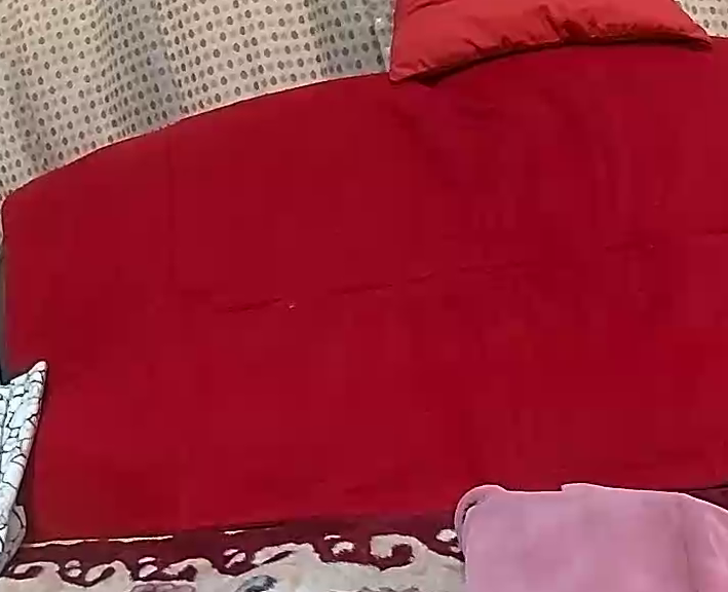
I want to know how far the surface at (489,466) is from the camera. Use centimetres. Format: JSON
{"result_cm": 60.7}
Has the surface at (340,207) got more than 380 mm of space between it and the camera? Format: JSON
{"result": true}
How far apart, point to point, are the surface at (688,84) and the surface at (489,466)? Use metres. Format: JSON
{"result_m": 0.515}
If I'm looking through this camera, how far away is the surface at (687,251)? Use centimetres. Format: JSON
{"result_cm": 61.8}
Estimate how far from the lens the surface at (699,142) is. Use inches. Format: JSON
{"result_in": 25.3}
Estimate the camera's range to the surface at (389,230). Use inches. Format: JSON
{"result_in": 28.1}
